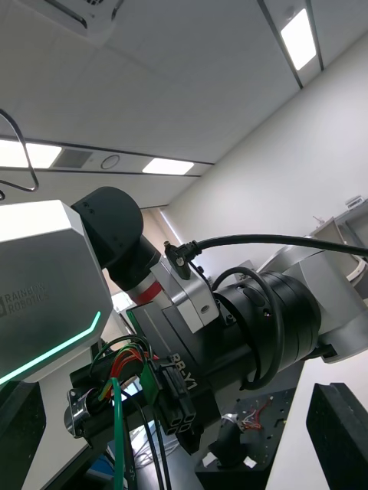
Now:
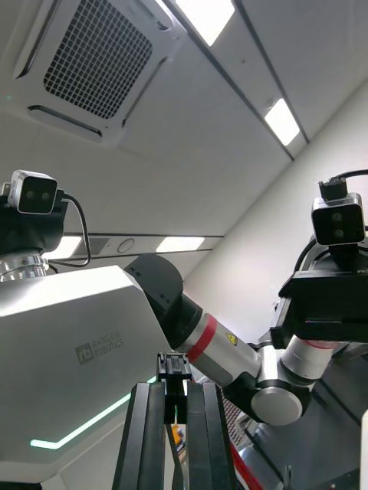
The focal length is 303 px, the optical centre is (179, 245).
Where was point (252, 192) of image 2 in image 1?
[252, 120]
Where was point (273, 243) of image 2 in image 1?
[263, 178]
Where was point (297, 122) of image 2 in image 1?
[315, 42]
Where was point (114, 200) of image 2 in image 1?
[99, 110]
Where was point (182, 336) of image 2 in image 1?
[134, 280]
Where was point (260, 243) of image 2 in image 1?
[250, 177]
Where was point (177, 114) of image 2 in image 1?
[179, 11]
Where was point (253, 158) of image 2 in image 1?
[259, 81]
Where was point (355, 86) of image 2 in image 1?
out of view
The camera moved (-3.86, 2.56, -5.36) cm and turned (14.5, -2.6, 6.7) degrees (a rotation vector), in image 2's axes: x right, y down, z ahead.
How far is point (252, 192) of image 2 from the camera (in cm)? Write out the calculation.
Match in image 1: (252, 120)
Lens distortion: small
Corrected for the turn = (252, 120) rotated by (-14.5, 2.6, -6.7) degrees = (251, 194)
Shift in y = 194 - 192 = 2 px, too small to triangulate
Depth: about 495.0 cm
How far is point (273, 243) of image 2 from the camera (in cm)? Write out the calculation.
Match in image 1: (263, 178)
Lens distortion: small
Corrected for the turn = (263, 178) rotated by (-14.5, 2.6, -6.7) degrees = (272, 245)
Shift in y = 245 - 243 = 2 px, too small to triangulate
Depth: about 491.9 cm
